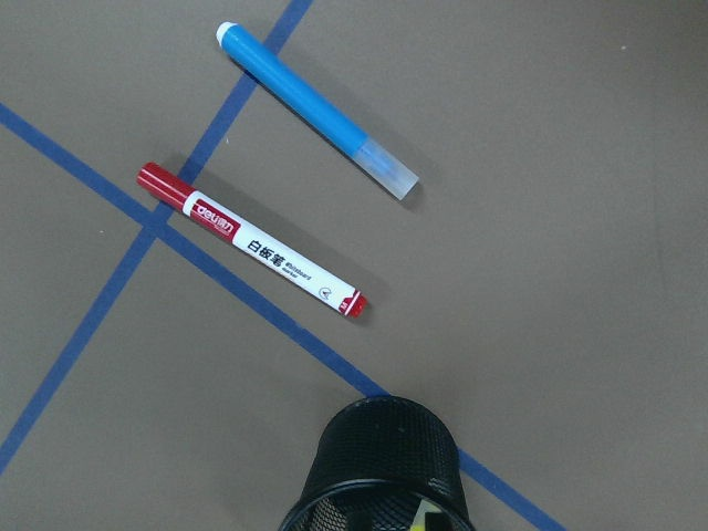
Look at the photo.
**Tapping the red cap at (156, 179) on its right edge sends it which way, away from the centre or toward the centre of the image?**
away from the centre

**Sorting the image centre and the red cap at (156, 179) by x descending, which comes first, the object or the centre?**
the centre

